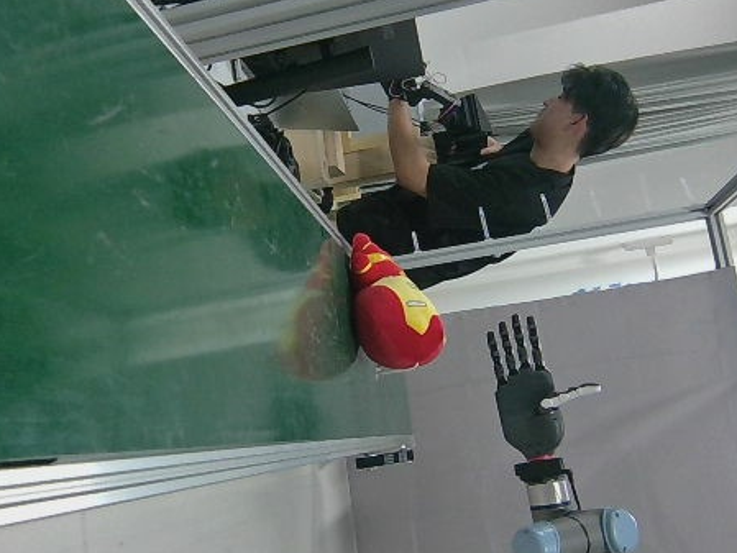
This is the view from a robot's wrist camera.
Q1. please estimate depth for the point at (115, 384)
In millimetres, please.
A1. 327mm from the camera.

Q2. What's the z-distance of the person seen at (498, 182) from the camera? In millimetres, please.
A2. It's roughly 1923mm from the lens.

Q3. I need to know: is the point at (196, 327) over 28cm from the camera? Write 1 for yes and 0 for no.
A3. 1

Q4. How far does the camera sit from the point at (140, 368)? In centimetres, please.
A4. Maybe 35.4cm.

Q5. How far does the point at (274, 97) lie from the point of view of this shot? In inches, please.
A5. It's roughly 53.0in from the lens.

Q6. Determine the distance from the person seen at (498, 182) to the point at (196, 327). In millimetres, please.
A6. It comes to 1567mm.

